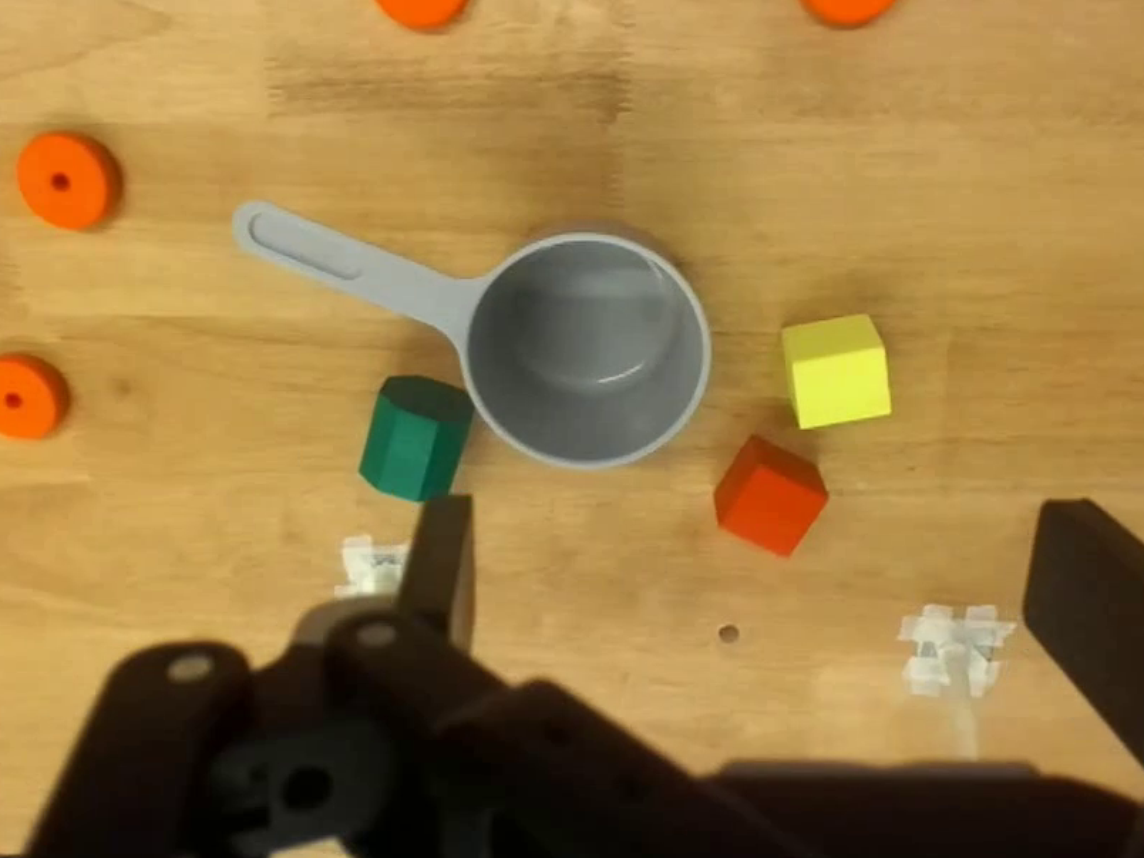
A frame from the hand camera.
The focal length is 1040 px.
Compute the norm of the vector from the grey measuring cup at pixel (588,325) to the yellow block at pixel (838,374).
~4 in

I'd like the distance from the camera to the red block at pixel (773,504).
Somewhere near 16 in.

